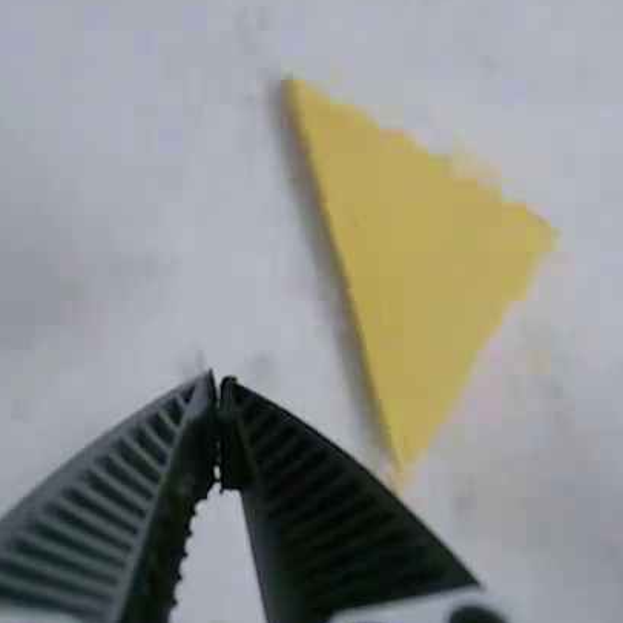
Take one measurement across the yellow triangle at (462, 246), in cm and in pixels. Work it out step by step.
Actual span ≈ 5.0 cm
Opposite edges: (341, 284), (546, 221)
Span in pixels = √((546 - 341)² + (284 - 221)²) = 214 px
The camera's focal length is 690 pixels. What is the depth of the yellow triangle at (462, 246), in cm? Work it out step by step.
Distance = focal length · actual span / span in pixels = 690 · 5.0 / 214 = 16.1 cm
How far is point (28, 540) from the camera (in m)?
0.088
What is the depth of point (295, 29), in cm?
15.5
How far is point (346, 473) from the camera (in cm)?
10.2
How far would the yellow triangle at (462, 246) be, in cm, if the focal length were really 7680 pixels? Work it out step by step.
Distance = focal length · actual span / span in pixels = 7680 · 5.0 / 214 = 179.4 cm
